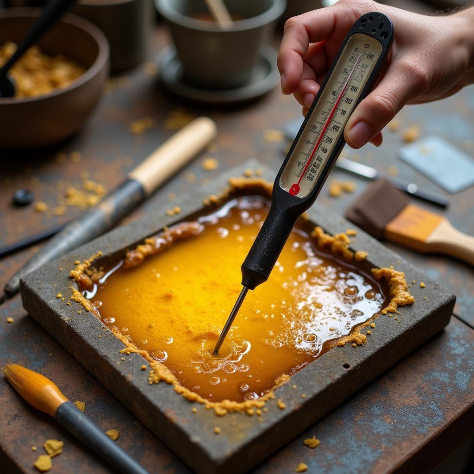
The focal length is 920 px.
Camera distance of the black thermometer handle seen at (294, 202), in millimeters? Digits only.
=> 395
